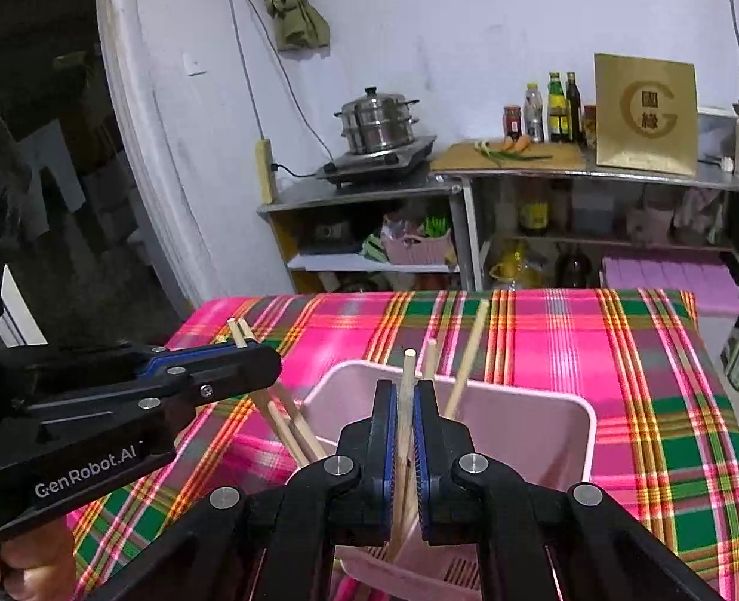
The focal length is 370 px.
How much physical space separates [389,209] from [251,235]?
1.646 ft

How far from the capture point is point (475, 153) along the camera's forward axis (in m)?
1.031

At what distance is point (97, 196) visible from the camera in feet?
7.656

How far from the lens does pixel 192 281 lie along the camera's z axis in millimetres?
1161

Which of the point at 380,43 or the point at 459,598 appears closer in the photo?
the point at 459,598

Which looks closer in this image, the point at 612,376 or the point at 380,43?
the point at 612,376

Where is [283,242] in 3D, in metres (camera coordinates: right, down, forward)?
(-0.333, -0.220, 1.378)

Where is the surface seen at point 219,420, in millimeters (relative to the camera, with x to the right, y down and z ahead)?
(-179, 139, 391)

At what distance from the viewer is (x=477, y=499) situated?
0.230 feet

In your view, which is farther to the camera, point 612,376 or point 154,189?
point 154,189

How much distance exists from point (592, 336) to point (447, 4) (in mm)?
1308

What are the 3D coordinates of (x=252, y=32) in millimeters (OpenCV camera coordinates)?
(-468, -1003, 1065)

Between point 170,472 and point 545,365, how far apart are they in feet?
1.393

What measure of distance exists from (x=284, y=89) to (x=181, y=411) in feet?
4.891

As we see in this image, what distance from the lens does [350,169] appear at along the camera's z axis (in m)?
1.095

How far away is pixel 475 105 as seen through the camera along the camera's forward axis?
3.938 ft

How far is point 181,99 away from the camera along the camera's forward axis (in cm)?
91.8

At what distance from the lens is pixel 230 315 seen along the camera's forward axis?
59.4 centimetres

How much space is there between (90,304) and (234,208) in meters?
2.429

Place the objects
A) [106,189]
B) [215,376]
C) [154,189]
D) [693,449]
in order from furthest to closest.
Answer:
[106,189] → [154,189] → [693,449] → [215,376]

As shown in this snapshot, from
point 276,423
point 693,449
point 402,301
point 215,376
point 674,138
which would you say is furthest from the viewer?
point 674,138

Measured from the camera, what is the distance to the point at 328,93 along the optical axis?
1.409 metres

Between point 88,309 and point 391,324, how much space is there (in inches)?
126.50
